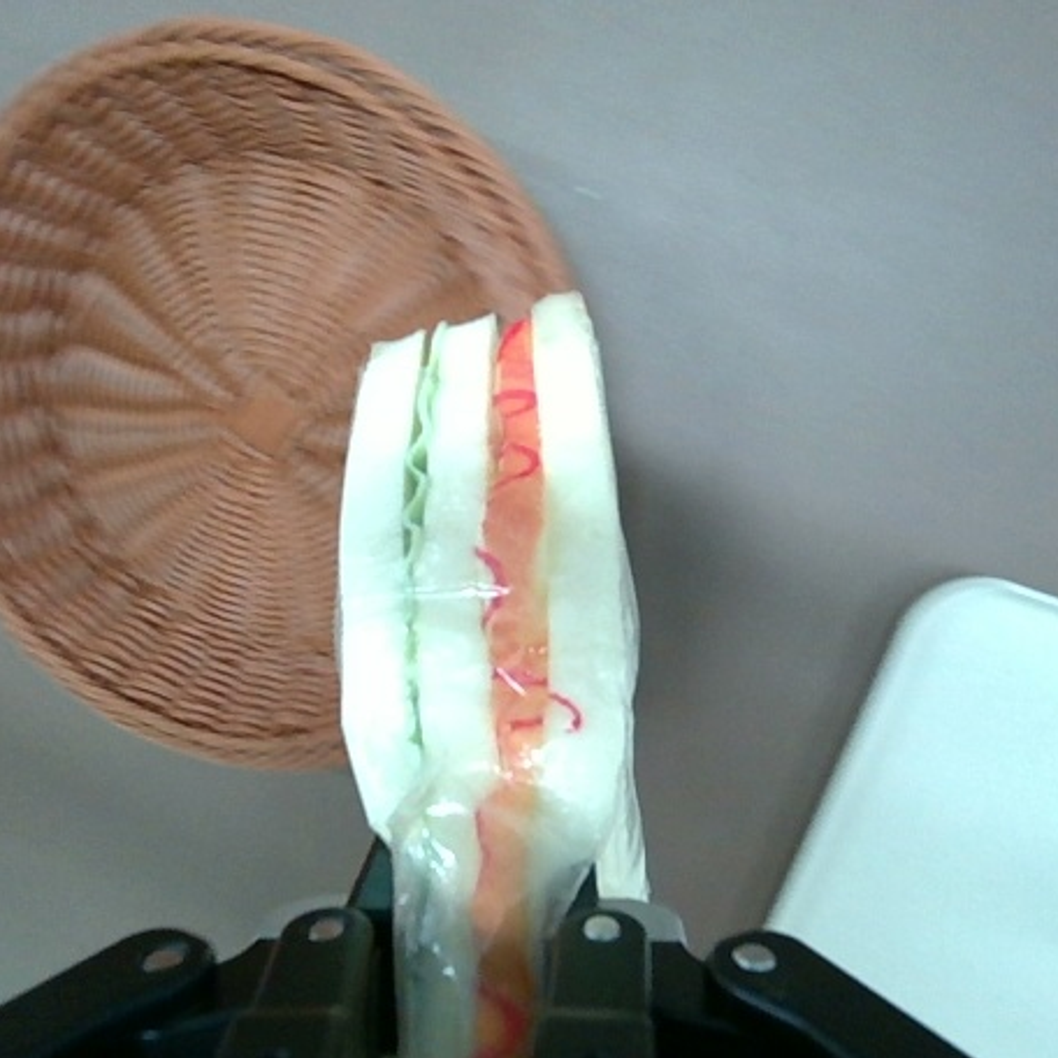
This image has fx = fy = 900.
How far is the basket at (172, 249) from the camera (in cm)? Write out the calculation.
Actual size ≈ 28.3 cm
Edge pixels: (51, 669), (345, 48)
Apparent size = √((345 - 51)² + (669 - 48)²) = 687 px
Depth = focal length · actual size / apparent size = 900 · 28.3 / 687 = 37.1 cm
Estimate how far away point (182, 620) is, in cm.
42.6
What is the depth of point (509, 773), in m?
0.139
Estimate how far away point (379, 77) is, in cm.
31.4
